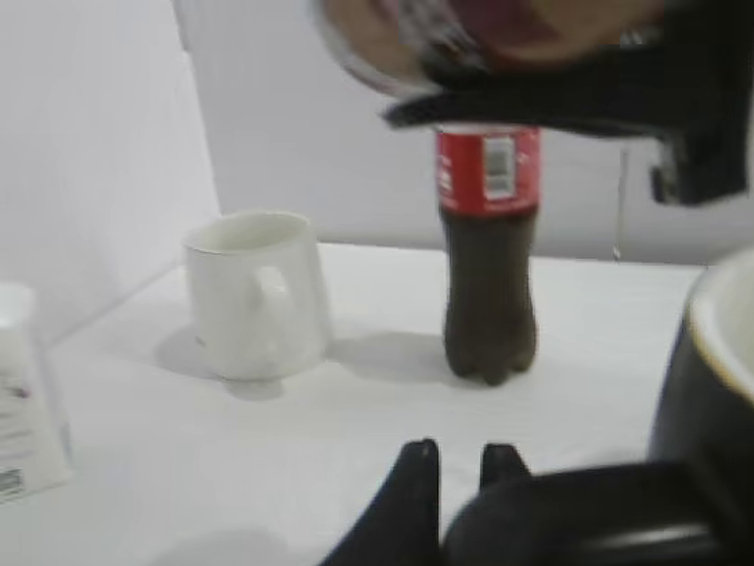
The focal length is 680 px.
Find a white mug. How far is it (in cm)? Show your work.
Position in the image: (264, 291)
Endpoints: (193, 305), (324, 286)
Span in the image = √((324 - 193)² + (305 - 286)²) = 132 px
Physical span ≈ 8.4 cm
Depth = focal length × physical span / span in the image = 680 × 8.4 / 132 = 43.3 cm
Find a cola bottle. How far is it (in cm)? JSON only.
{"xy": [487, 255], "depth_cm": 40.1}
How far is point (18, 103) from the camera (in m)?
0.459
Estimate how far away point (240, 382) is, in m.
0.446
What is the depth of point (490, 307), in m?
0.415
